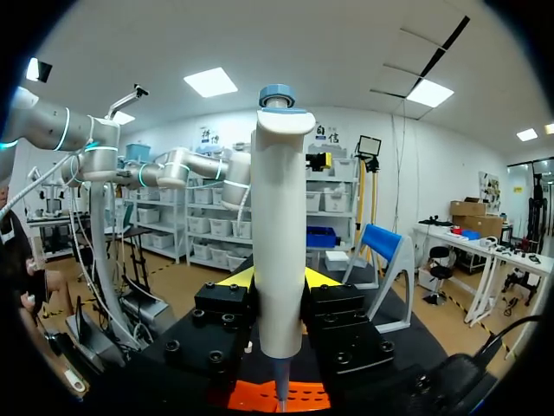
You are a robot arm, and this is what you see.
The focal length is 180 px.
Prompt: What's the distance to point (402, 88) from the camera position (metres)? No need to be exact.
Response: Close to 1.71 m.

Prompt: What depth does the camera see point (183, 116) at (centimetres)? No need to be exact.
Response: Approximately 298 cm.

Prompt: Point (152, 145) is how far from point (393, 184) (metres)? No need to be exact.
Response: Around 4.75 m.

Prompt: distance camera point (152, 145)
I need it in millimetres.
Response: I'd estimate 3163 mm.

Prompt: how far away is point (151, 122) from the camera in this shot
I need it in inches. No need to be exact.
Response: Approximately 117 in.

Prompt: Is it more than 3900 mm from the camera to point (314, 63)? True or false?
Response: false

